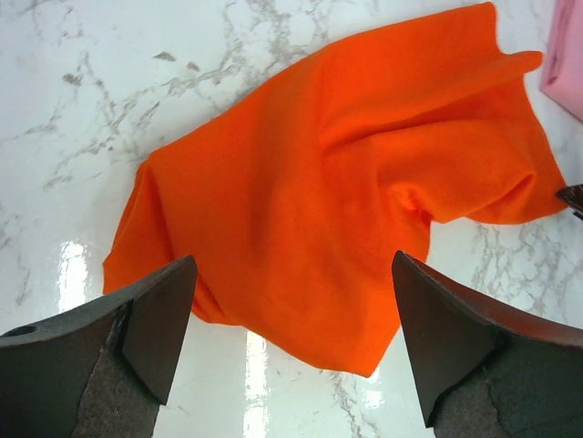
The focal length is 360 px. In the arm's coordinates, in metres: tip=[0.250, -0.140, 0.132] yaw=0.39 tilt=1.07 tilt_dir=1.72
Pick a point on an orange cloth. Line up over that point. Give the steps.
Orange cloth: pixel (404, 127)
Spot straight below the gripper: (247, 267)
Gap right in the picture ≈ 0.147 m
Gap up in the picture ≈ 0.122 m
Picture right, in the arm's axes = (cos(yaw), sin(yaw)) = (cos(0.39), sin(0.39)) = (0.925, 0.380)
Picture up, in the arm's axes = (-sin(yaw), cos(yaw)) = (-0.380, 0.925)
Move = gap right × picture right + gap up × picture up = 0.147 × (0.925, 0.380) + 0.122 × (-0.380, 0.925) = (0.090, 0.169) m
New position = tip + move = (0.250, -0.140) + (0.090, 0.169) = (0.340, 0.029) m
Distance to move = √(0.090² + 0.169²) = 0.191 m
Lined up before moving (within 0.02 m)? 0.191 ≥ 0.02, so no
